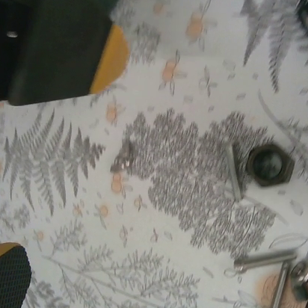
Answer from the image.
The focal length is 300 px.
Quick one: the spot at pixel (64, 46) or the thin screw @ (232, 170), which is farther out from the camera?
the thin screw @ (232, 170)
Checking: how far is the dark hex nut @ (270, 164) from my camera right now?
~0.170 meters
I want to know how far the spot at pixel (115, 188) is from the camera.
~0.240 meters
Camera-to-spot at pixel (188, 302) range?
~0.194 meters
